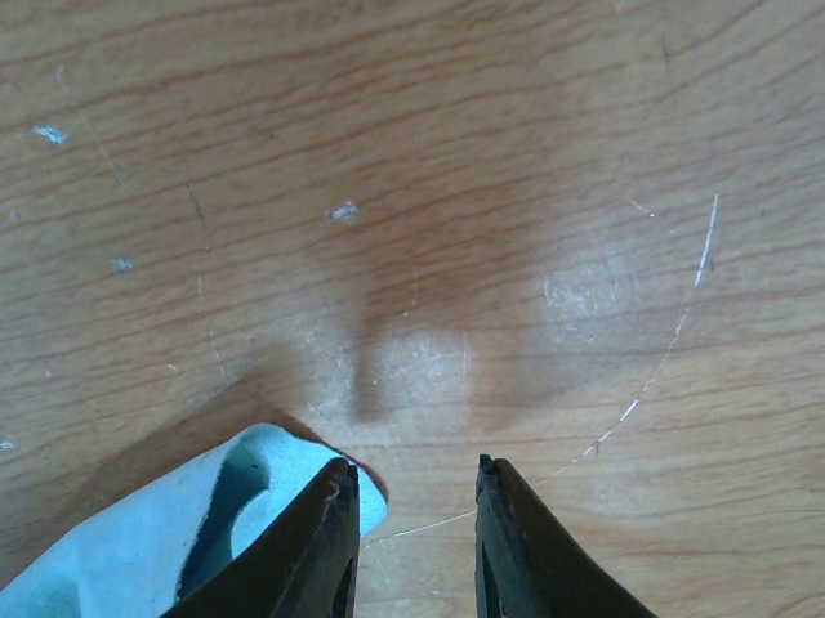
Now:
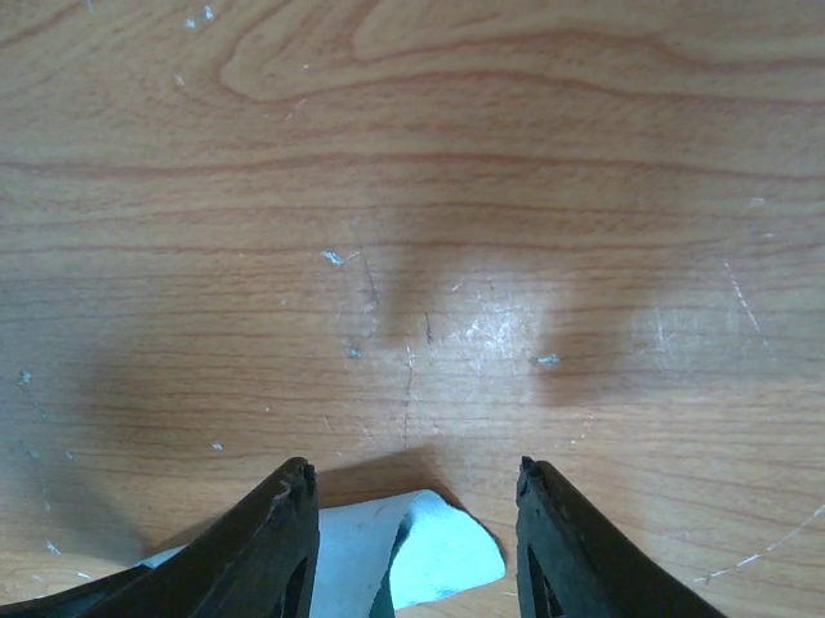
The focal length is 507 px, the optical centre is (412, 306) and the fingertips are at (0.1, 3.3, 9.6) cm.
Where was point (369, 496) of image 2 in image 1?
[200, 451]
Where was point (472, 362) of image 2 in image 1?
[260, 238]
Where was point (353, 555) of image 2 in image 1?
[174, 517]
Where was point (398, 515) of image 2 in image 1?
[223, 454]
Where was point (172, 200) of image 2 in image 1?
out of view
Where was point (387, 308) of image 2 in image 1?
[139, 190]
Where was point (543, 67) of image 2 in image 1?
out of view
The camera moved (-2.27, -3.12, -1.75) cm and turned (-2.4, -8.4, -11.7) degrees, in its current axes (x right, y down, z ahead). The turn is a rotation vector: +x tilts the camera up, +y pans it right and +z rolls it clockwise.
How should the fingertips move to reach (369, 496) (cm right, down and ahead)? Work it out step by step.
Same point in image 1: (200, 451)
Lens distortion: small
With the camera's turn undone = (200, 451) rotated by (2.4, 8.4, 11.7) degrees = (263, 386)
Disparity in y = 386 - 496 = -110 px
Pixels from centre = 386 - 306 = 80 px
Depth = (focal length * move down - pixels from centre * move ahead) / disparity = (507 * (-3.12) - 80 * (-1.75)) / (-110) = (-1581.84 - (-140)) / (-110) = -1441.84 / (-110) = 13.1 cm
Right of the camera = (x - centre x) * depth / focal length = (369 - 412) * 13.1 / 507 = -1.1 cm
Down from the camera = (y - centre y) * depth / focal length = (496 - 306) * 13.1 / 507 = 4.9 cm
Offset = (right, down, depth) - fingertips = (-1.1, 4.9, 13.1) - (0.1, 3.3, 9.6) = (-1.2, 1.6, 3.5) cm
Between the fingers? no
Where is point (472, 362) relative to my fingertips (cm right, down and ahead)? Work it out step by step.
Same point in image 1: (260, 238)
Lens distortion: small
With the camera's turn undone = (260, 238) rotated by (2.4, 8.4, 11.7) degrees = (355, 197)
Disparity in y = 197 - 362 = -165 px
Pixels from centre = 197 - 306 = -109 px
Depth = (focal length * move down - pixels from centre * move ahead) / disparity = (507 * (-3.12) - (-109) * (-1.75)) / (-165) = (-1581.84 - 190.75) / (-165) = -1772.59 / (-165) = 10.7 cm
Right of the camera = (x - centre x) * depth / focal length = (472 - 412) * 10.7 / 507 = 1.3 cm
Down from the camera = (y - centre y) * depth / focal length = (362 - 306) * 10.7 / 507 = 1.2 cm
Offset = (right, down, depth) - fingertips = (1.3, 1.2, 10.7) - (0.1, 3.3, 9.6) = (1.2, -2.1, 1.1) cm
Between the fingers? no
